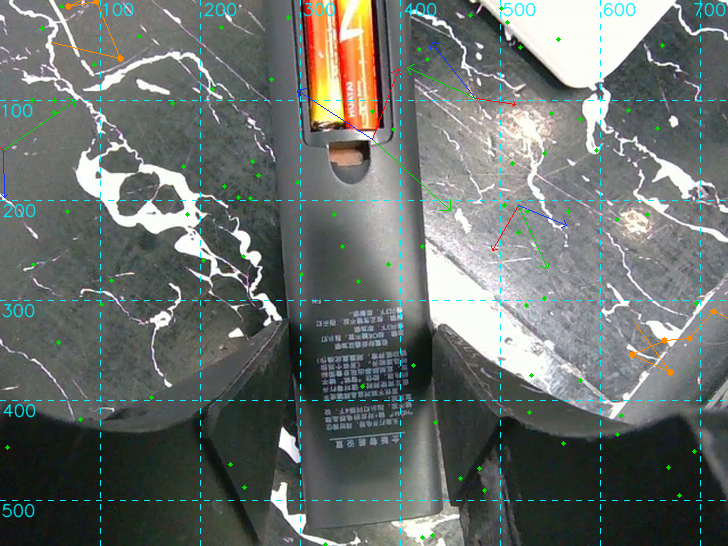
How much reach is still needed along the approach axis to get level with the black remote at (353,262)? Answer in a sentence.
Ignoring sideways offset, the black remote at (353,262) is ahead of the fingertips along the gripper's pointing direction by 0.9cm.
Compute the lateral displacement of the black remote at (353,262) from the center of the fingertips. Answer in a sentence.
I need to move sideways to line up with the black remote at (353,262), and the move is 0.2cm left.
